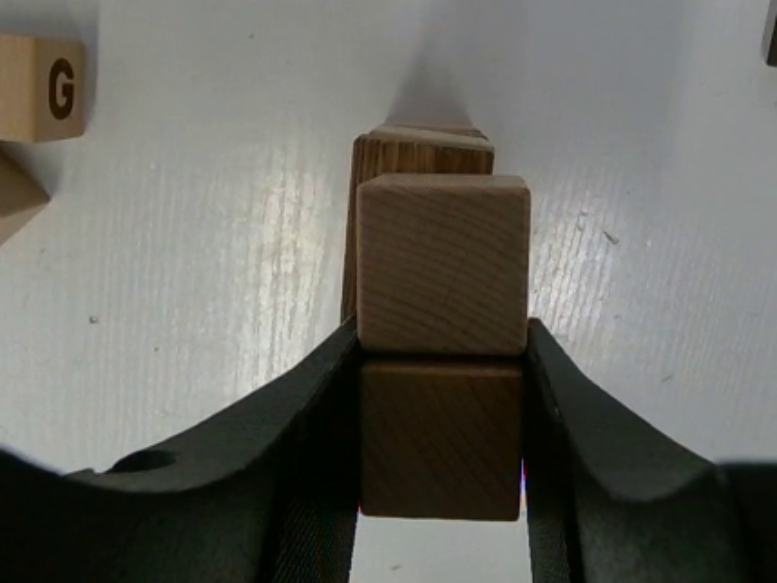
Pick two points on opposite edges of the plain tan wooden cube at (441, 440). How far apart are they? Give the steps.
True span: about 2.9 cm
Endpoints: (441, 361), (441, 518)
Apparent span = 518 - 361 = 157 px
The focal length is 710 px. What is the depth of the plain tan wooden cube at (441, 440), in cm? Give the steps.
Distance from the camera = focal length * true span / apparent span = 710 * 2.9 / 157 = 13.1 cm
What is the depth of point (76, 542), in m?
0.045
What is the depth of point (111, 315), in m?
0.240
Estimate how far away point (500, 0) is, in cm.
22.8
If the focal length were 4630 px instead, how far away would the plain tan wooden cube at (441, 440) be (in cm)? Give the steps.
Distance from the camera = focal length * true span / apparent span = 4630 * 2.9 / 157 = 85.5 cm
